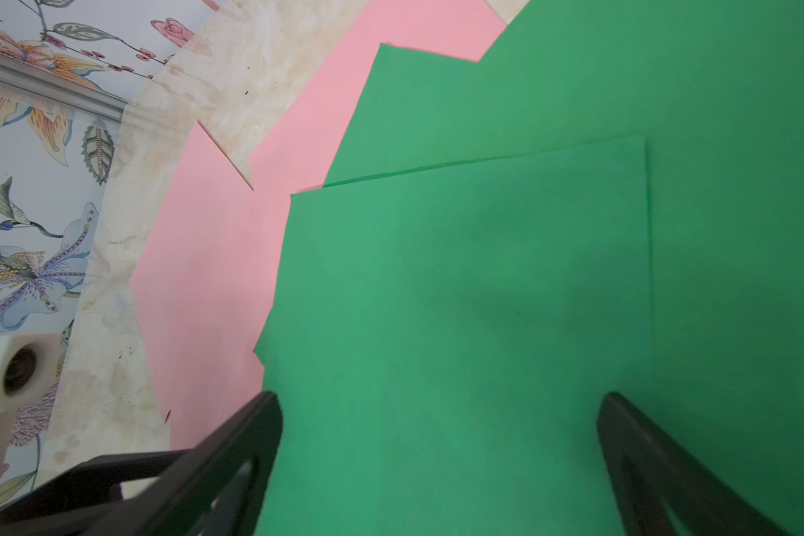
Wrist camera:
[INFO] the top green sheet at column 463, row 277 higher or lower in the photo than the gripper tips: higher
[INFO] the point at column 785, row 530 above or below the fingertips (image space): below
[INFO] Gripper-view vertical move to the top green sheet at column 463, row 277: up
